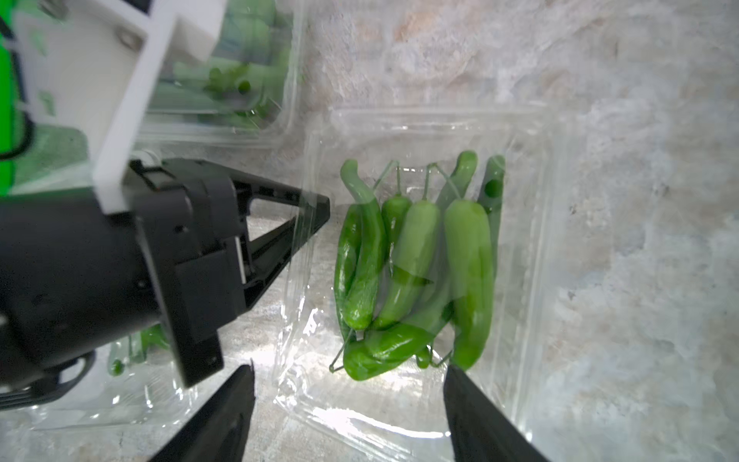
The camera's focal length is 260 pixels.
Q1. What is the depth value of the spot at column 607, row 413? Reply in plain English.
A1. Close to 17.1 cm.

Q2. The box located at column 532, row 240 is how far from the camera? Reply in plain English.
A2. That's 18.3 cm.

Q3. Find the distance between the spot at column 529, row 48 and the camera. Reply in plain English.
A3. It's roughly 18.7 cm from the lens.

